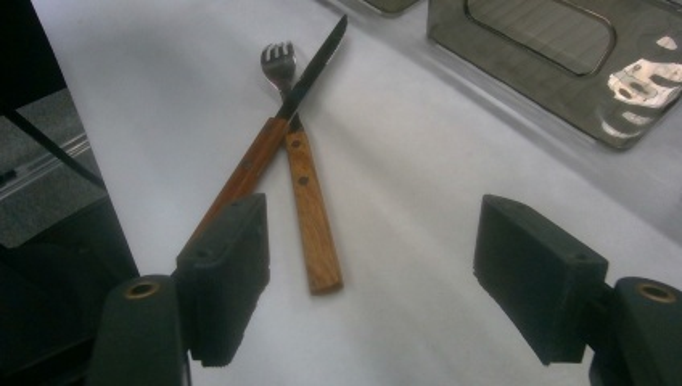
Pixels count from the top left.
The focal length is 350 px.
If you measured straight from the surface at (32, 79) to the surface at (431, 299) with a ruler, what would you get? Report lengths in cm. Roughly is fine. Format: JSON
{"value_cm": 143}
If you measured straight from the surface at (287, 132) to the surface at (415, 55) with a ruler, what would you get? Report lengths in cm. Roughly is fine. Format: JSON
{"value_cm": 11}
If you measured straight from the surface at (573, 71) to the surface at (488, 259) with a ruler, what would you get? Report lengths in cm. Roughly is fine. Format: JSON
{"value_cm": 14}
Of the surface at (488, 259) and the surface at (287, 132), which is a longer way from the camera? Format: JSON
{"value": "surface at (287, 132)"}
